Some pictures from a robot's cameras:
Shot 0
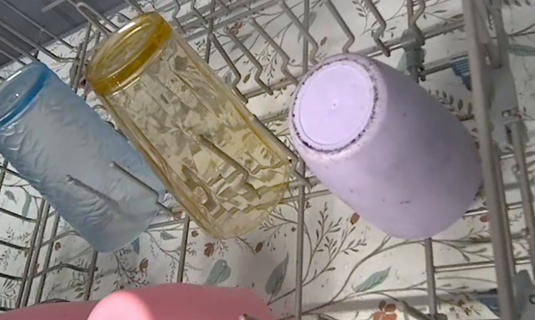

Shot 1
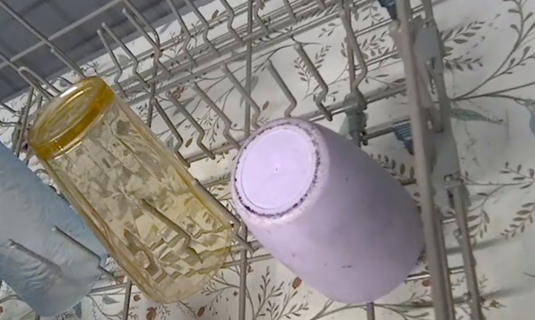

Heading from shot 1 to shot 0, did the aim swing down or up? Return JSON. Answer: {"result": "down"}
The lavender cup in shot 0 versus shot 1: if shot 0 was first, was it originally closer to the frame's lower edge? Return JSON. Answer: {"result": "no"}
